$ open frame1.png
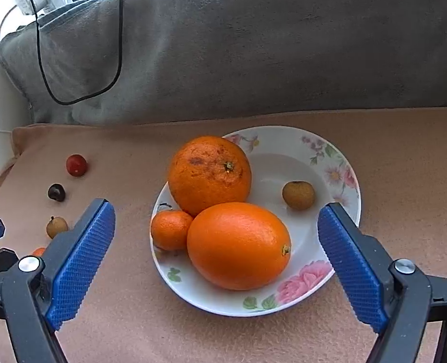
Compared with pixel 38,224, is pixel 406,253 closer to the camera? Yes.
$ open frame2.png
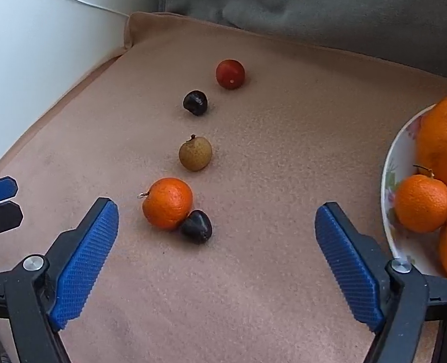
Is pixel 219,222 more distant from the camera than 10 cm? Yes.
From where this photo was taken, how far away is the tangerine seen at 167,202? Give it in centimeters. 21.2
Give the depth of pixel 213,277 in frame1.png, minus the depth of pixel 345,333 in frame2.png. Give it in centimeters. 4.4
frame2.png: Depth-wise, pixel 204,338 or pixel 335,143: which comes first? pixel 204,338
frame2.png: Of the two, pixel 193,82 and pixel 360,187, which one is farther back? pixel 193,82
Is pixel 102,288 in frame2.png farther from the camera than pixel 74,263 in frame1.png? Yes.
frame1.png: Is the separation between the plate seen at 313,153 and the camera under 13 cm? No.
